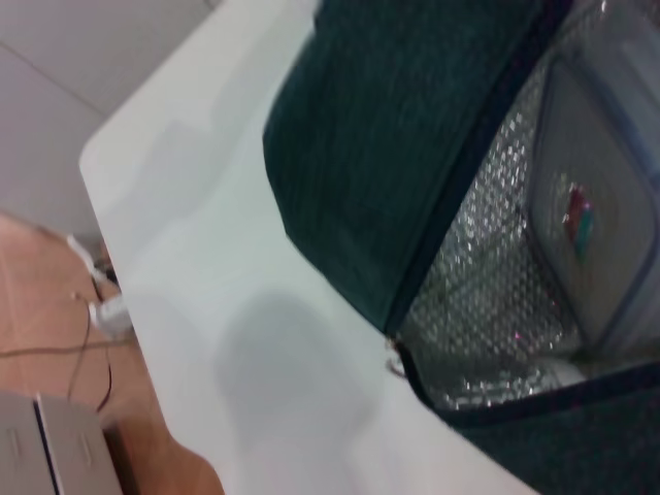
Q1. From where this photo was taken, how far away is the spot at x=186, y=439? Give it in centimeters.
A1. It's 43.1 cm away.

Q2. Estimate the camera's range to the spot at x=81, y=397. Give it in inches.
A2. The depth is 65.1 in.

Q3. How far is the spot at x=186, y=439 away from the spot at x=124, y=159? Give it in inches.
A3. Straight line: 13.3 in.

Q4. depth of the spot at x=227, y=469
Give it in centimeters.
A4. Estimated at 40.3 cm.

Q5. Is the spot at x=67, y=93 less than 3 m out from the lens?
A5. Yes

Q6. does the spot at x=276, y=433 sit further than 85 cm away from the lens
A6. No

